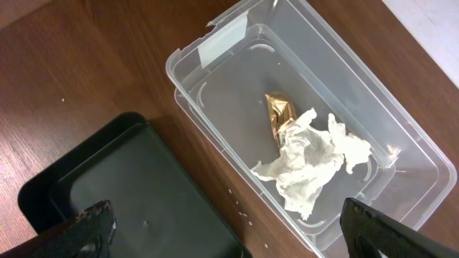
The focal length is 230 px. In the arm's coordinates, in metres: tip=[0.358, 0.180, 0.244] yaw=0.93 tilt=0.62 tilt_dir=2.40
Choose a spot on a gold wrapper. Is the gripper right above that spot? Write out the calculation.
Gold wrapper: pixel (281, 108)
Spot straight below the gripper: (217, 179)
Gap right in the image ~ 0.088 m
Gap up in the image ~ 0.102 m
Image right, in the arm's axes = (cos(yaw), sin(yaw)) = (cos(0.93), sin(0.93)) = (0.598, 0.802)
Image up, in the arm's axes = (-sin(yaw), cos(yaw)) = (-0.802, 0.598)
Move = gap right * image right + gap up * image up = 0.088 * (0.598, 0.802) + 0.102 * (-0.802, 0.598) = (-0.029, 0.132) m
Target = tip + move = (0.358, 0.180) + (-0.029, 0.132) = (0.329, 0.312) m
Distance to move = sqrt((-0.029)**2 + 0.132**2) = 0.135 m
Lined up (within 0.02 m)? 0.135 >= 0.02, so no
